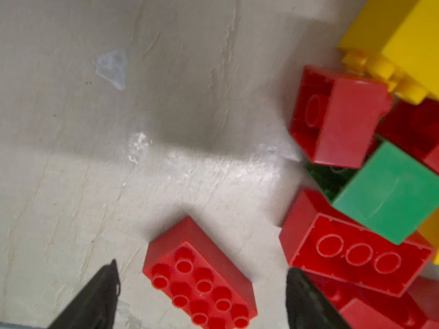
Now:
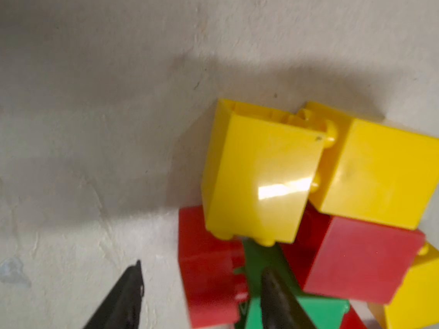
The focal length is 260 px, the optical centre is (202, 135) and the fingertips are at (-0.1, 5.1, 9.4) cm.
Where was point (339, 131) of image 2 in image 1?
out of view
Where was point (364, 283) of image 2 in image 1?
out of view
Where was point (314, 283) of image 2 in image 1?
[436, 157]
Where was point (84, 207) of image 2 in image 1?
[216, 23]
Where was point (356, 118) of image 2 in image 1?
out of view
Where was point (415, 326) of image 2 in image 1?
out of view
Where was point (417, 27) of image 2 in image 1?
out of view
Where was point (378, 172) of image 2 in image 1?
out of view
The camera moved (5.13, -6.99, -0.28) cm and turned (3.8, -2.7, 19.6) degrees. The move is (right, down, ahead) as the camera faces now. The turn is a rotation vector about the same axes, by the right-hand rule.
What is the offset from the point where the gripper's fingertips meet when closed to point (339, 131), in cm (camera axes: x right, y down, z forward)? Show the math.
In image 1: out of view, so can't triangulate
Depth by eye ≈ 8.6 cm
Right of the camera = (x - centre x) · depth / focal length = (339 - 202) · 8.6 / 260 = 4.5 cm
Down from the camera = (y - centre y) · depth / focal length = (131 - 135) · 8.6 / 260 = -0.1 cm
From the fingertips = (right, down, depth) - fingertips = (4.5, -0.1, 8.6) - (-0.1, 5.1, 9.4) = (4.6, -5.2, -0.8) cm
Would closing now pinch that exact spot? no
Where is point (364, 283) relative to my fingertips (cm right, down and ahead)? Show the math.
In image 1: out of view, so can't triangulate
Depth by eye ≈ 10.2 cm
Right of the camera ≈ 6.4 cm
Down from the camera ≈ 5.5 cm
From the fingertips = (right, down, depth) - fingertips = (6.4, 5.5, 10.2) - (-0.1, 5.1, 9.4) = (6.5, 0.4, 0.8) cm
Would closing now pinch that exact spot? no
